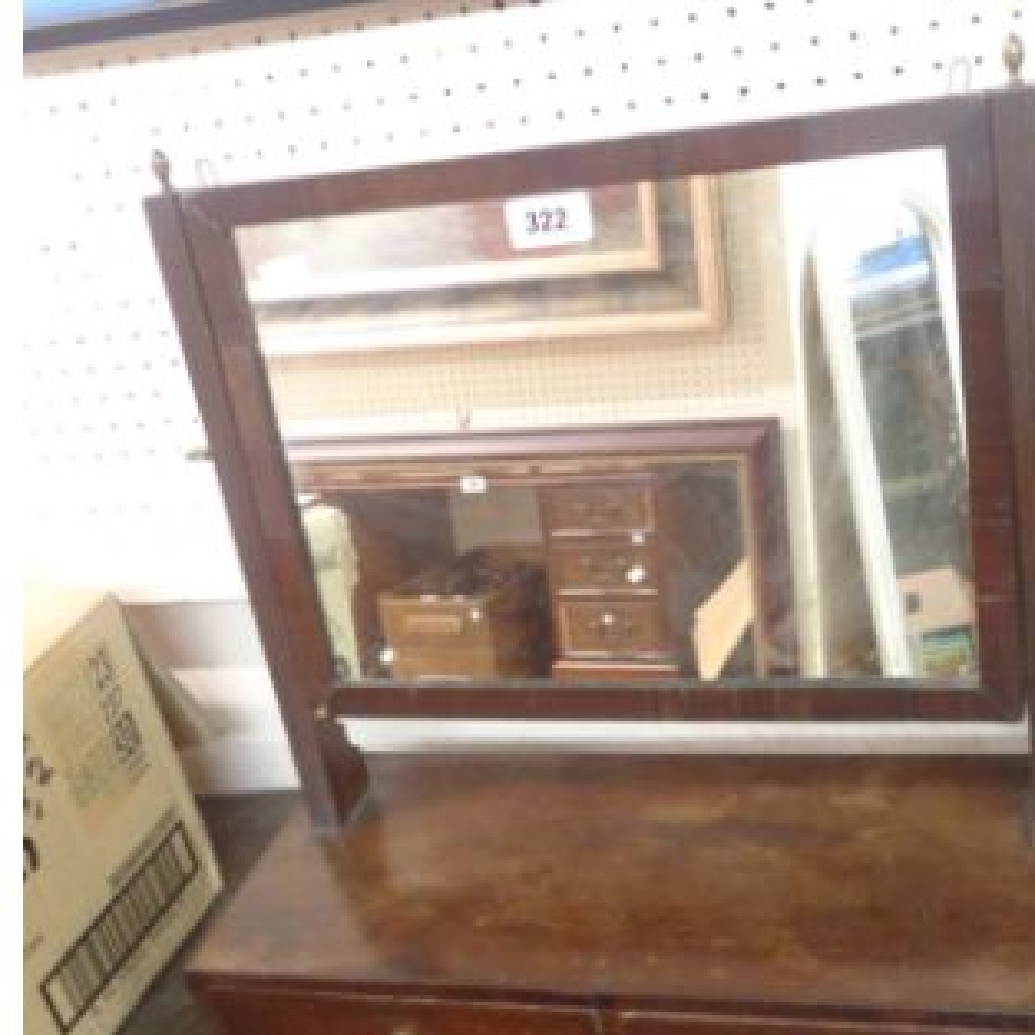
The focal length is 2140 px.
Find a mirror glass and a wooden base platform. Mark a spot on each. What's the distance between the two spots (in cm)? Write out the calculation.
Mirror glass: at (636, 428), depth ≈ 105.1 cm
Wooden base platform: at (692, 947), depth ≈ 103.3 cm
Offset in the image plane ≈ 25.4 cm
Depth offset = 105.1 − 103.3 = 1.8 cm
Straight-line distance = √(offset in the image plane² + depth offset²) = √(25.4² + 1.8²) = 25.5 cm
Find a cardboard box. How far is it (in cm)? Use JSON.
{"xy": [97, 838], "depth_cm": 119.8}
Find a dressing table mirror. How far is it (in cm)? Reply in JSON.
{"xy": [646, 573], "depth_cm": 107.0}
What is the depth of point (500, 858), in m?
1.123
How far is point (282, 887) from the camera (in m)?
1.133
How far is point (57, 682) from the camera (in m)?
1.182
